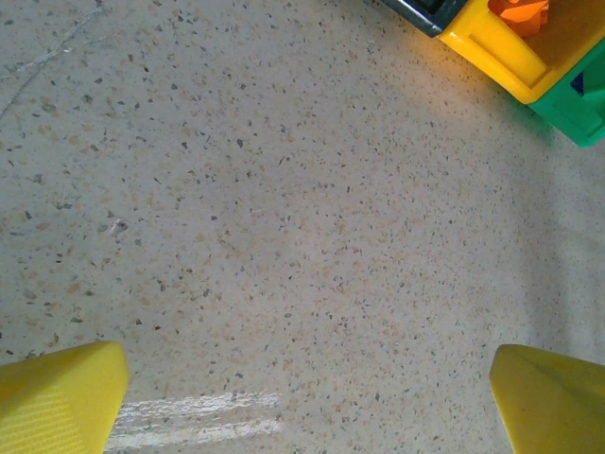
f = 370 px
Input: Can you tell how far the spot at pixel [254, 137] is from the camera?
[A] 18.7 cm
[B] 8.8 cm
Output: A
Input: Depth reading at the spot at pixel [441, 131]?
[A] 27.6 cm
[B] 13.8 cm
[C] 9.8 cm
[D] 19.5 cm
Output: A
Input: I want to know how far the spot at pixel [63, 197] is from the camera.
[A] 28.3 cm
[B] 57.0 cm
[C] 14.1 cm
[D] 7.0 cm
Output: C
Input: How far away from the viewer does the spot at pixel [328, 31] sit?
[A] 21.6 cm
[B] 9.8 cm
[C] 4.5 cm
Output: A
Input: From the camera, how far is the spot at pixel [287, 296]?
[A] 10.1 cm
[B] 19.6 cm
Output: B
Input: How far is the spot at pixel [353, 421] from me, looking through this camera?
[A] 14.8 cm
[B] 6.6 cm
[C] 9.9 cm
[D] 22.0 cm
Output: D
